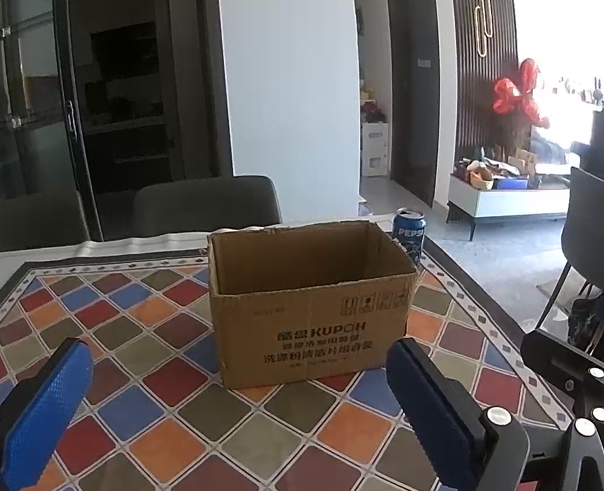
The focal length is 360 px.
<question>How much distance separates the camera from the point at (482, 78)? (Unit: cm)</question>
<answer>Maybe 228.6 centimetres.</answer>
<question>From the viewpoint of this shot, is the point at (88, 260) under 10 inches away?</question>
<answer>No.</answer>
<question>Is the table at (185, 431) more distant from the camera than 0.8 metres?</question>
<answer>No.</answer>
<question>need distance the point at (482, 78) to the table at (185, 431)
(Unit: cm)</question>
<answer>Looks like 288.0 centimetres.</answer>
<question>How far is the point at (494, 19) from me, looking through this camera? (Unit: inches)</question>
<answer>81.4 inches.</answer>
